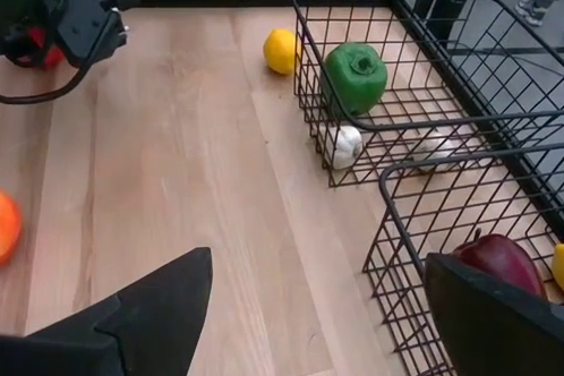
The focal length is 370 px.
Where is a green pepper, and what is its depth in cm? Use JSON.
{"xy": [355, 63], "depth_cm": 42.8}
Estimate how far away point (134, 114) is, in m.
0.43
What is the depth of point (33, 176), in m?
0.37
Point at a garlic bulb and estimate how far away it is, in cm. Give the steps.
Location: (344, 146)
Opposite edges: (338, 128), (348, 167)
Span in pixels = √((348 − 338)² + (167 − 128)²) = 40 px
Real span ≈ 4.7 cm
Distance from the camera = focal length × real span ÷ span in pixels = 370 × 4.7 ÷ 40 = 43.5 cm
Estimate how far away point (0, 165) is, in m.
0.37
